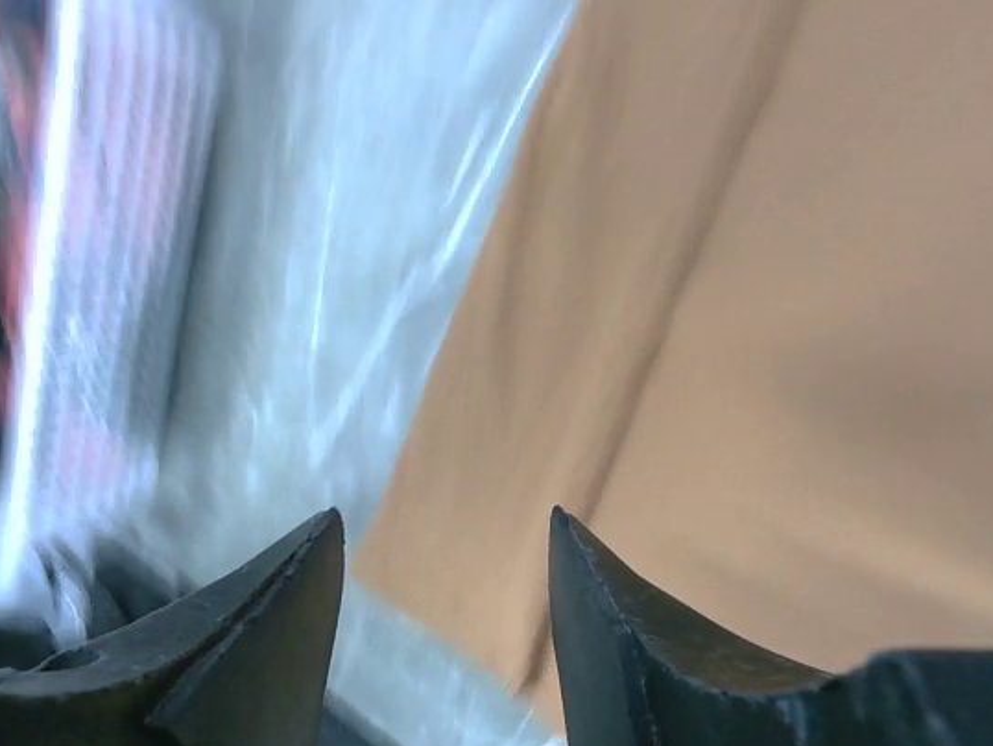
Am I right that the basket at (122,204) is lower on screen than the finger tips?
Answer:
No.
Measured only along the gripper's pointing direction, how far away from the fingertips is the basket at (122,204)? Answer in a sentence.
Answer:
The fingertips would draw level with the basket at (122,204) after a forward move of 23 centimeters.
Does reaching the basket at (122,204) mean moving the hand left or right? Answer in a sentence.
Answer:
Compared with the jaws, the basket at (122,204) is off to the left.
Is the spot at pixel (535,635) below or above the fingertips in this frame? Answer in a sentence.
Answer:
In the frame, the spot at pixel (535,635) is below the fingertips.
